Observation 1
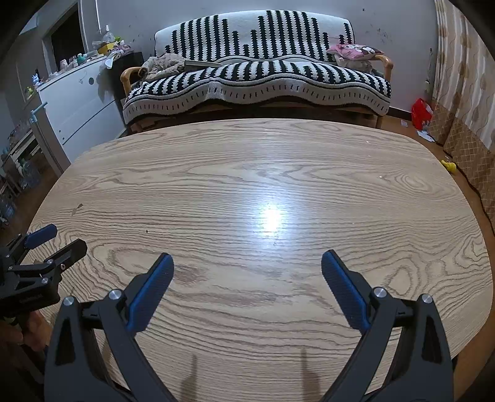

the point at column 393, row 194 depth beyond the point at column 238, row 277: 2.1 in.
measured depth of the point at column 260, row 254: 8.1 in.
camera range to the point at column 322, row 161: 12.0 in.
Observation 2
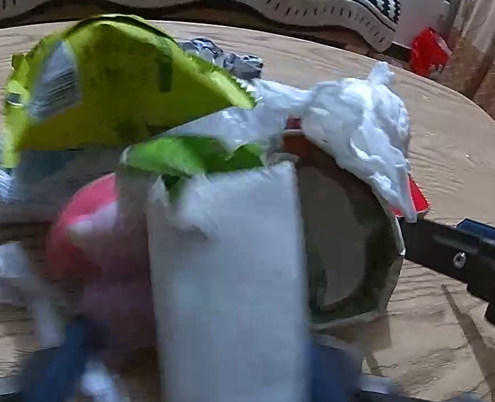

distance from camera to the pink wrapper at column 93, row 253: 3.8 in.
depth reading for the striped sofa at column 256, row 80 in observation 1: 31.5 in.
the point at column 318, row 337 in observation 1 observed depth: 5.5 in.
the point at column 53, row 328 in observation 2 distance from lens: 4.4 in.
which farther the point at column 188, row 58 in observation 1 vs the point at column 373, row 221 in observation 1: The point at column 188, row 58 in observation 1.
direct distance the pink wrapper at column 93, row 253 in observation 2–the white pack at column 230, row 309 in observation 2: 1.8 in.
